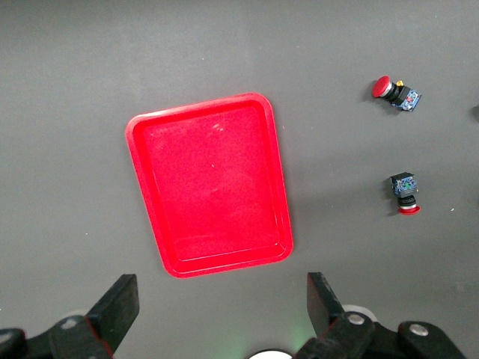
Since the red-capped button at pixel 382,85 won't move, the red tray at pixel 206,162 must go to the right in the image to meet it.
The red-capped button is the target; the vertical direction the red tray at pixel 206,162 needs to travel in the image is up.
